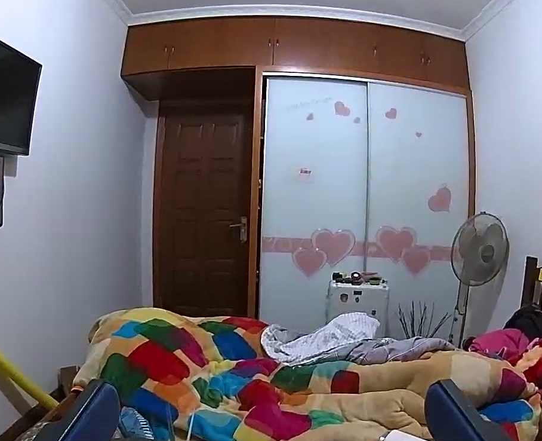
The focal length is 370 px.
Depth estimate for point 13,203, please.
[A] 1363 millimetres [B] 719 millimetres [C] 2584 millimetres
A
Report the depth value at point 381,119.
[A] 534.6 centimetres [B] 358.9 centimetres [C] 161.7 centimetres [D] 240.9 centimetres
D
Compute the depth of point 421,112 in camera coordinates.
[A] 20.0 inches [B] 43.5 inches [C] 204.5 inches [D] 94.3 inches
D
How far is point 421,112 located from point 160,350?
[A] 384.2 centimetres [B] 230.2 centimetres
B
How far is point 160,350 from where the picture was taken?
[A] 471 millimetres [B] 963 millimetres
B
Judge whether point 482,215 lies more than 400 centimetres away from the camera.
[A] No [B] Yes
A
